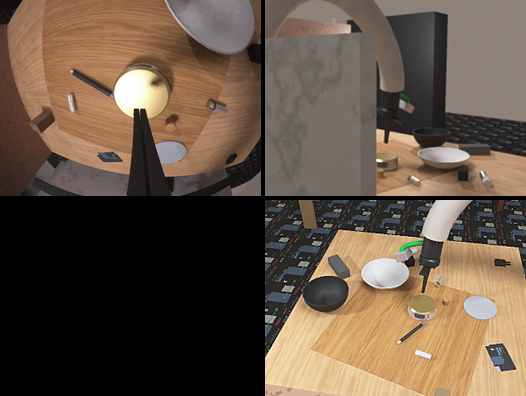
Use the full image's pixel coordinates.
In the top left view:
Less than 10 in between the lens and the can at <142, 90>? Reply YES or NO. YES
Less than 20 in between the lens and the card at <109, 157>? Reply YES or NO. YES
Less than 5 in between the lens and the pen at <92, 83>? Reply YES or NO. NO
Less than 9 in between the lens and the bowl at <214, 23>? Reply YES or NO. YES
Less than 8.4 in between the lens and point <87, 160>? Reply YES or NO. NO
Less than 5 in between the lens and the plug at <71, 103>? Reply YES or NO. NO
